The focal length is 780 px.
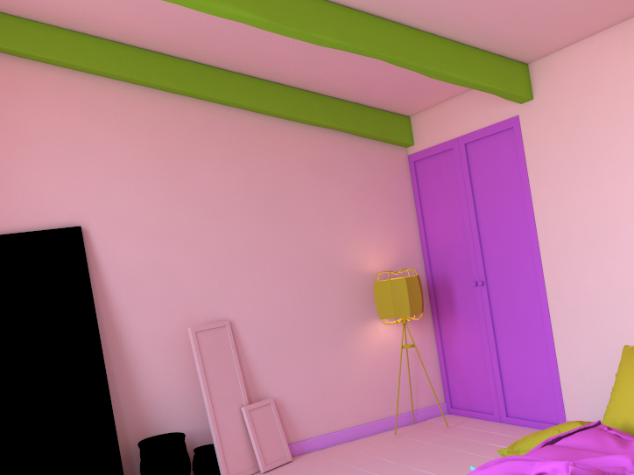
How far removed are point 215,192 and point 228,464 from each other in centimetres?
227

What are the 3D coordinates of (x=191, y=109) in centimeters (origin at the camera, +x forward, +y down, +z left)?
(675, -110, 107)

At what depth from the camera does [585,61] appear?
545 centimetres

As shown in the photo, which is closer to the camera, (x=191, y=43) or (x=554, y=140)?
(x=554, y=140)

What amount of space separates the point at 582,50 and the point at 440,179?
207 centimetres

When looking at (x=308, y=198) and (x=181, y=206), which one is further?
(x=308, y=198)

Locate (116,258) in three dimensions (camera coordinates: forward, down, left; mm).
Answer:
(6352, 170, 1611)

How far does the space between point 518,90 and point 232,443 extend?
3627 mm

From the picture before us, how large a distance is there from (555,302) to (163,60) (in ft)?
12.3

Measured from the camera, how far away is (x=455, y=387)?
739 cm

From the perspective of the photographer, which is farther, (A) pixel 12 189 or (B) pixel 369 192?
(B) pixel 369 192

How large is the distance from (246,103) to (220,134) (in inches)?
13.8

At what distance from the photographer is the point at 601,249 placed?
5515mm

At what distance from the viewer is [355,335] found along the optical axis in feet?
23.6

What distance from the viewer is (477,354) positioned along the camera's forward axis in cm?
702

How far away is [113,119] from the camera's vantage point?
646 cm

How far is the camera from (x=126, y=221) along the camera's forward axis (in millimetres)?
6418

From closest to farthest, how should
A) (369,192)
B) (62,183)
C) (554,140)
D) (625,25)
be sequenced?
(625,25) < (554,140) < (62,183) < (369,192)

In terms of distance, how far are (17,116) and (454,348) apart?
14.1ft

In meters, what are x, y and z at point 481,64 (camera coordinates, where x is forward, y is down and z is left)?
(5.78, -1.30, -1.23)

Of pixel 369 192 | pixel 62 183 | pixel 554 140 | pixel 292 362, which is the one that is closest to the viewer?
pixel 554 140

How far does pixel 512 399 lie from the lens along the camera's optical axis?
6.64 m

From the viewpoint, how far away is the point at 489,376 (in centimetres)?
686
